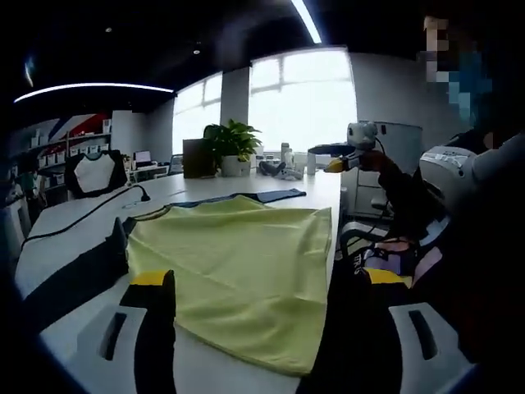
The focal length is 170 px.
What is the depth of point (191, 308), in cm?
12.6
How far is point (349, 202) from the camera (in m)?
2.187
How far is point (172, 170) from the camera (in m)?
2.759
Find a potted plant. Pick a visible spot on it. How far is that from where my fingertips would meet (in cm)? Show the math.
Where the fingertips would meet: at (265, 261), depth ~ 12.4 cm
Potted plant: at (234, 141), depth ~ 101.4 cm
Forward = object depth - fingertip depth = 101.4 - 12.4 = 89.0 cm
Right of the fingertips ~ -21.3 cm
Down from the fingertips ~ -38.2 cm
Distance = sqrt(forward**2 + right**2 + down**2) = sqrt(89.0**2 + (-21.3)**2 + (-38.2)**2) = 99.2 cm
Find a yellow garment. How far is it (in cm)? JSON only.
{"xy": [247, 260], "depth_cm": 21.4}
